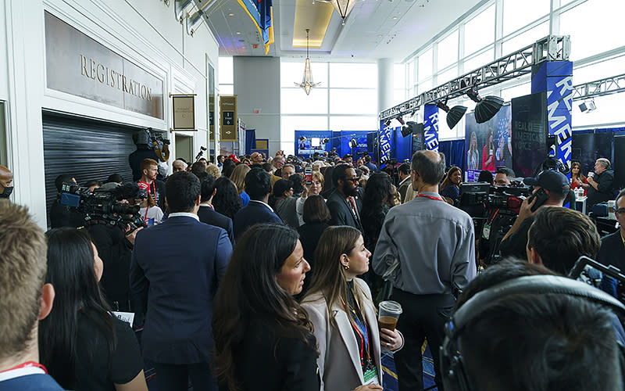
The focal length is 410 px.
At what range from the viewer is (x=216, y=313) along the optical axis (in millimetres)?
1345

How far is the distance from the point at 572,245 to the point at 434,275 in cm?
101

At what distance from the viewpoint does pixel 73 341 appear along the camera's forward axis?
4.05 ft

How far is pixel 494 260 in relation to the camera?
325 cm

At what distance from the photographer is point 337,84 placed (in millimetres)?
21719

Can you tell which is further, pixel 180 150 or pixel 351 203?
pixel 180 150

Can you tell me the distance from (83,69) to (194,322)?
3811 mm

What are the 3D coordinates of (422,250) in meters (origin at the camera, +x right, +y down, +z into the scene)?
(0.65, 0.33, 2.43)

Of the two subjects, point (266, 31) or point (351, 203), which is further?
point (266, 31)

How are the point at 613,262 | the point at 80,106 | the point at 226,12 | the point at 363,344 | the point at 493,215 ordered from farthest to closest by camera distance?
the point at 226,12 > the point at 80,106 > the point at 493,215 > the point at 613,262 > the point at 363,344

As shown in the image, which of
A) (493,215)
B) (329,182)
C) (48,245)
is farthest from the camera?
(329,182)

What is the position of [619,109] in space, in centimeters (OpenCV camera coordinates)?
(688, -194, 915)

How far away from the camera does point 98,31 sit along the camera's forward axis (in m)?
4.75

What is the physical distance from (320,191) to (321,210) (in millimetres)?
2249

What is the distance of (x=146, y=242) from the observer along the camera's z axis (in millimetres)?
1976

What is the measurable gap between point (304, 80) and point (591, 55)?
419 inches

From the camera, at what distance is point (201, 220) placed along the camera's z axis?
2.91 meters

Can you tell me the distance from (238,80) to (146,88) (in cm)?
1499

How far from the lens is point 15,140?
3.23 meters

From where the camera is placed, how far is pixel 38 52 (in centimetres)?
358

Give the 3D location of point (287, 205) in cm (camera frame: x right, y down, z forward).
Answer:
(-25, 10, 417)

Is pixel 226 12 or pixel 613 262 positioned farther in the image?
pixel 226 12

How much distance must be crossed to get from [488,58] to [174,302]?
14.8 meters
